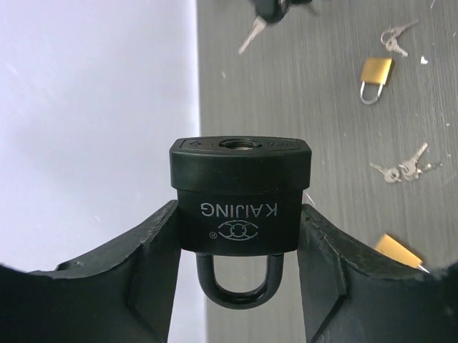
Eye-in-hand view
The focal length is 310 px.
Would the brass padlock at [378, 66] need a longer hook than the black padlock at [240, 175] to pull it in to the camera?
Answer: Yes
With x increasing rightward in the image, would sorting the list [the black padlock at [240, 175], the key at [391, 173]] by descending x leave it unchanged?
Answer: No
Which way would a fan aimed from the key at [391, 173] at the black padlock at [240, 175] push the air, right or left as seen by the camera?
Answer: Left
